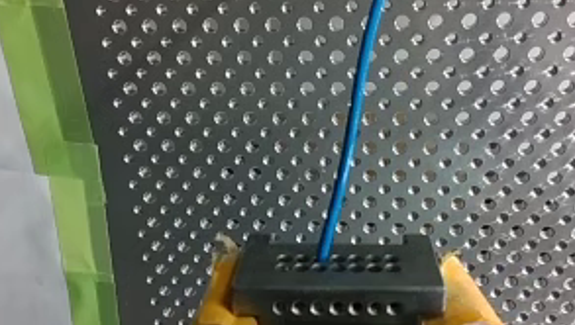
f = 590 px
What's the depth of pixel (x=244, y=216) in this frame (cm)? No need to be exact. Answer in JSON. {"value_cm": 43}
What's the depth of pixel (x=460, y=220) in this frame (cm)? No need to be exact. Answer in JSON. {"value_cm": 40}
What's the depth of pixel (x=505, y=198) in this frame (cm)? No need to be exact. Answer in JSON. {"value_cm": 39}
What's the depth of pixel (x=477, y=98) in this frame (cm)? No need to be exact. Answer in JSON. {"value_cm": 37}
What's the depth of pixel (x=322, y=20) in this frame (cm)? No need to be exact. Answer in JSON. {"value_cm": 37}
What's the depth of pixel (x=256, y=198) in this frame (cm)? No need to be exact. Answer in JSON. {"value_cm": 42}
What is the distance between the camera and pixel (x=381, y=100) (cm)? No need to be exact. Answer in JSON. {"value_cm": 38}
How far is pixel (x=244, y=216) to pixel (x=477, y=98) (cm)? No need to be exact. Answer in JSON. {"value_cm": 18}
